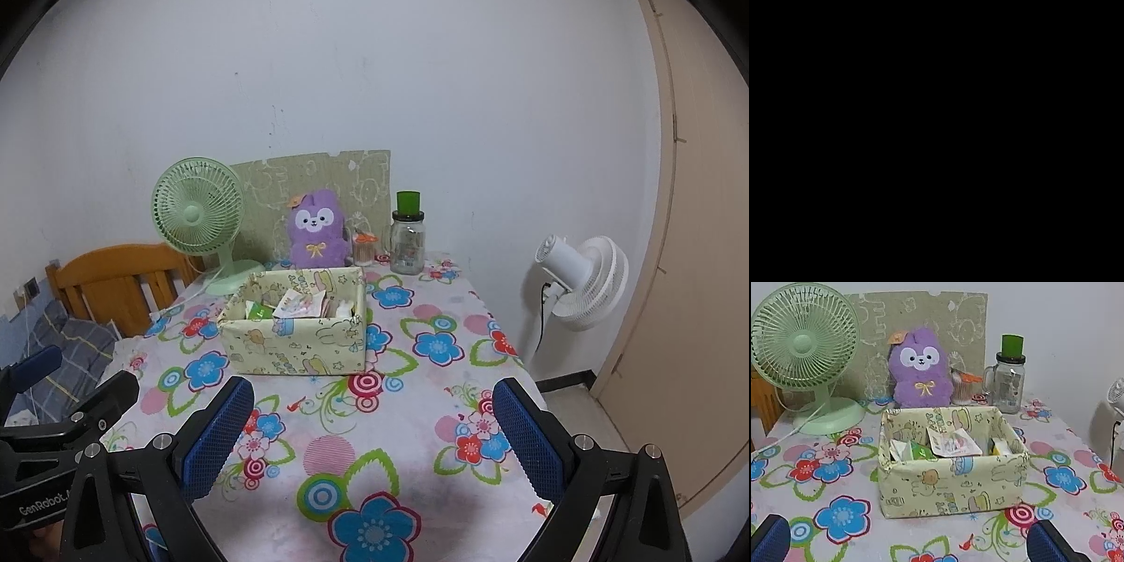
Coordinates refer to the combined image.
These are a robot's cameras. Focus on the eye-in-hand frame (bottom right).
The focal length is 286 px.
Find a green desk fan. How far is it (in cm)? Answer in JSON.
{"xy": [806, 353], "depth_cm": 48.3}
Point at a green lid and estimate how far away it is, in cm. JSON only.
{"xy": [1012, 345], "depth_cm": 60.8}
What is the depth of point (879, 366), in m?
0.744
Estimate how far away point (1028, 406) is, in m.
0.720
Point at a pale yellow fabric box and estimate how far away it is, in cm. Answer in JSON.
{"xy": [950, 464], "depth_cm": 34.3}
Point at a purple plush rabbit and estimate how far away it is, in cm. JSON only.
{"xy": [920, 374], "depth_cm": 64.1}
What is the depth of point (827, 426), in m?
0.620
